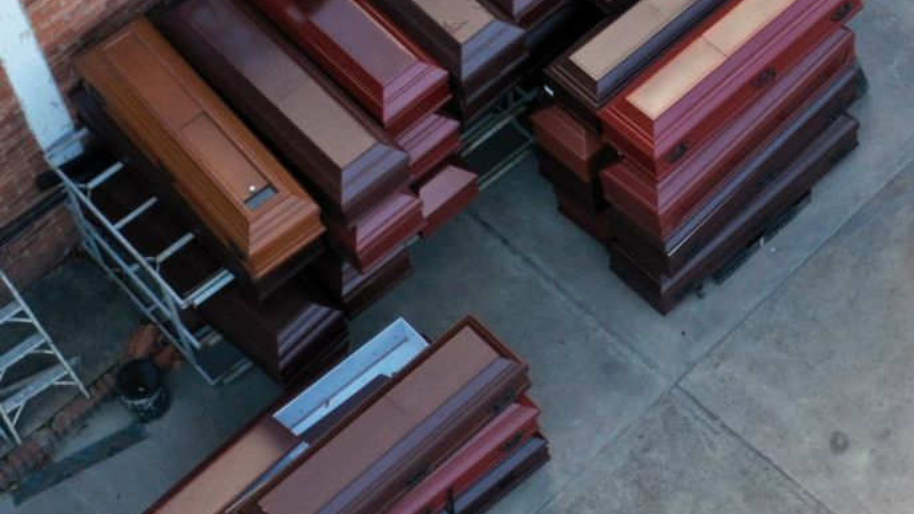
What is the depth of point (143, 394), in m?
13.594
